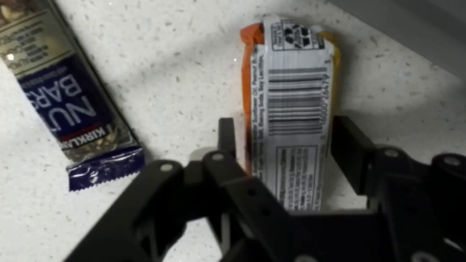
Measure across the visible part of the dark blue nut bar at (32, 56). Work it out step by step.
Real size: about 3.4 cm
Edge pixels: (10, 70), (72, 31)
Size in the image = sqrt((72 - 10)^2 + (70 - 31)^2) = 73 px
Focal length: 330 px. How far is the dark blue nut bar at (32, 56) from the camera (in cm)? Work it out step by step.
Distance from the camera = focal length * real size / size in the image = 330 * 3.4 / 73 = 15.4 cm
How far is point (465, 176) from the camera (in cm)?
10.8
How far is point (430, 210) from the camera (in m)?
0.085
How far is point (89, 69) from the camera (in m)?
0.172
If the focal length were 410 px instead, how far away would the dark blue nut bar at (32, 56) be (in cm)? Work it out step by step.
Distance from the camera = focal length * real size / size in the image = 410 * 3.4 / 73 = 19.1 cm
